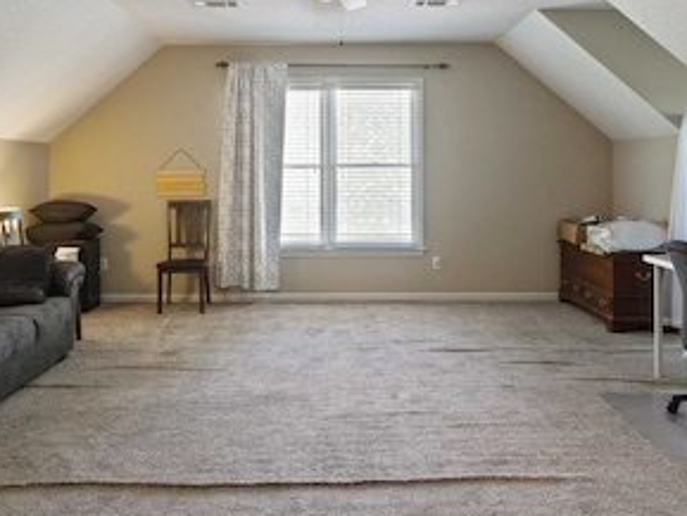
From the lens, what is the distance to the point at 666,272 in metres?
5.74

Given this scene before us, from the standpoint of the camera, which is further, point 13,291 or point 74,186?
point 74,186

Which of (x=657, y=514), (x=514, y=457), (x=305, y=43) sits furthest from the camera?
(x=305, y=43)

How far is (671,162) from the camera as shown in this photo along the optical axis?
601 cm

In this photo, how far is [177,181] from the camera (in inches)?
272

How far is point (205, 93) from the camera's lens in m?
7.01

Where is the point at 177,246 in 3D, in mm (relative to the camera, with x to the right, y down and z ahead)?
(-1571, -130, 6969)

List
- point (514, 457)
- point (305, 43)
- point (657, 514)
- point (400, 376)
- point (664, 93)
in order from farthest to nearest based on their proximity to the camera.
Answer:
point (305, 43) → point (664, 93) → point (400, 376) → point (514, 457) → point (657, 514)

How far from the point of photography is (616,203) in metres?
7.11

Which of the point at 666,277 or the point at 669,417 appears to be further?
the point at 666,277

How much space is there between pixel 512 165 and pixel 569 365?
8.87 feet

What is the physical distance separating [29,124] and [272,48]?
2312 millimetres

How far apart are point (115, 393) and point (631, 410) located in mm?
2864

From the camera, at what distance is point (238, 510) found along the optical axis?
9.64 ft

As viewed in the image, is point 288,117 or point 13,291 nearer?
point 13,291

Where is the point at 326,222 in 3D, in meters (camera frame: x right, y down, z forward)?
(-0.17, -0.37, 7.26)

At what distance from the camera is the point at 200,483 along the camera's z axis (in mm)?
3150

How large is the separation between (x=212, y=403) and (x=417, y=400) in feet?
3.71

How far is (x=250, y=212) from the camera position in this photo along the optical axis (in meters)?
7.00

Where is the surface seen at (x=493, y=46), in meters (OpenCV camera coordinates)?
(1.45, -2.06, 7.04)

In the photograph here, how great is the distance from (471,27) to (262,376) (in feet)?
11.6

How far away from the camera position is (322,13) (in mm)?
5571

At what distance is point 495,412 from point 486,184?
3.57 m
